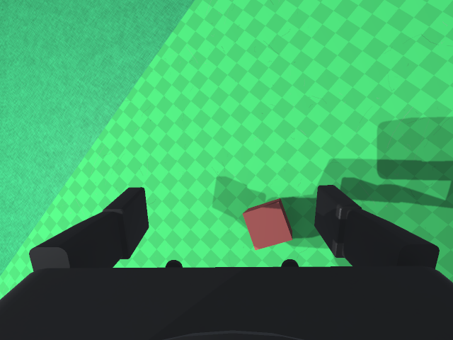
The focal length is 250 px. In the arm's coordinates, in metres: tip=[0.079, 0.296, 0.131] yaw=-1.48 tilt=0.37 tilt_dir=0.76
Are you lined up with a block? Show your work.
Block: at (267, 224)
Going straight down, the gripper lands at: (248, 196)
Error right in the picture ≈ 0.017 m
Error up in the picture ≈ -0.016 m
Picture right, in the arm's axes = (cos(yaw), sin(yaw)) = (cos(-1.48), sin(-1.48)) = (0.091, -0.996)
Picture up, in the arm's axes = (-sin(yaw), cos(yaw)) = (0.996, 0.091)
Move = error right · picture right + error up · picture up = 0.017 · (0.091, -0.996) + (-0.016) · (0.996, 0.091) = (-0.014, -0.018) m
Goal = tip + move = (0.079, 0.296) + (-0.014, -0.018) = (0.065, 0.278) m
Distance to move = √((-0.014)² + (-0.018)²) = 0.023 m
Lined up (within 0.02 m)? 0.023 ≥ 0.02, so no
